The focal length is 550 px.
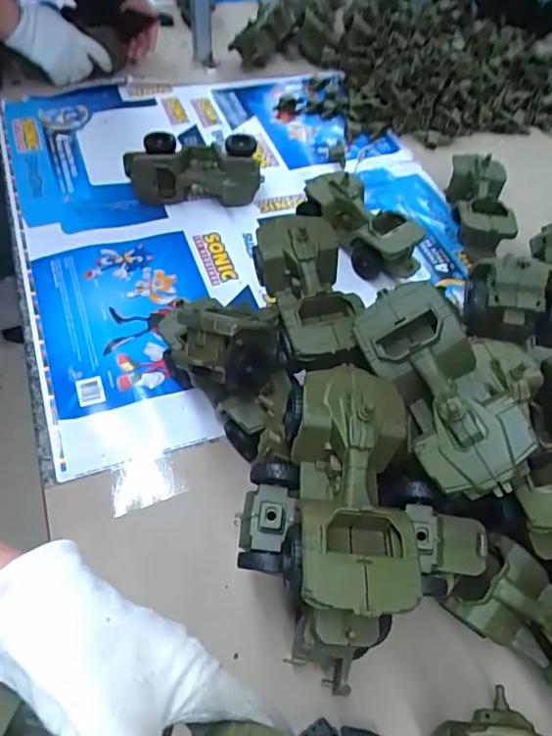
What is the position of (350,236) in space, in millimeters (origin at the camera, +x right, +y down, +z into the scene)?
(100, -175, 737)

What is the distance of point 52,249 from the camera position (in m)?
0.733

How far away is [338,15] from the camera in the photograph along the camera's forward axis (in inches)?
44.38

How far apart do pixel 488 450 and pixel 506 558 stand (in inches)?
4.88

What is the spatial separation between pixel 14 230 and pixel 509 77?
885 mm

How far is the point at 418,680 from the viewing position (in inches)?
18.62

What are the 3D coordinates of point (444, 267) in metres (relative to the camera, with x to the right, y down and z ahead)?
(0.237, -0.141, 0.775)

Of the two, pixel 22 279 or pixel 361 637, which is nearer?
pixel 361 637

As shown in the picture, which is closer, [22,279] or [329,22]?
[22,279]

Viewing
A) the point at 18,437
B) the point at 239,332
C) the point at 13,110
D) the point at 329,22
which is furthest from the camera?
the point at 18,437

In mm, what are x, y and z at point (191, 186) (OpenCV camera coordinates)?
(-121, -259, 788)

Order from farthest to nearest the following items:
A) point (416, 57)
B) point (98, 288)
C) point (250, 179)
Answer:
point (416, 57), point (250, 179), point (98, 288)

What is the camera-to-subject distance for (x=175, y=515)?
1.777ft

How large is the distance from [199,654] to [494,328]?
397 millimetres

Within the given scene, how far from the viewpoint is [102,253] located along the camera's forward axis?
2.391 ft

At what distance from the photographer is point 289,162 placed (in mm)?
897

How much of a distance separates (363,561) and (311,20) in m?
1.007

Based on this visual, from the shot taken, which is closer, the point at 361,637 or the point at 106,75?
the point at 361,637

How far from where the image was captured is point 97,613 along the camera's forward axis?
24.6 centimetres

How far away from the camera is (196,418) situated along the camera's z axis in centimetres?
60.1

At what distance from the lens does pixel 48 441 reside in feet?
1.872

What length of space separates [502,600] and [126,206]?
673 mm

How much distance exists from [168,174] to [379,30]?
58.5 cm
